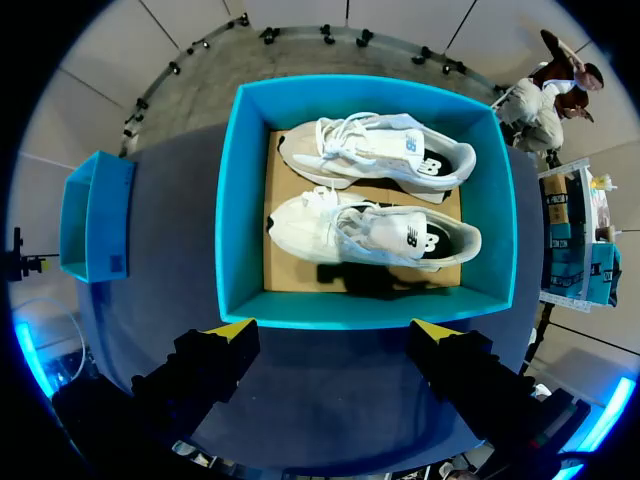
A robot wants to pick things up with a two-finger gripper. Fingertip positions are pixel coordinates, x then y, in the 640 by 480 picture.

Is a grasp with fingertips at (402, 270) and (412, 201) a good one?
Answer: Yes

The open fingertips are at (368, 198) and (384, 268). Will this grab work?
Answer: Yes

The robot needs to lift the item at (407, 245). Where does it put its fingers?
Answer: [[365, 268], [376, 197]]

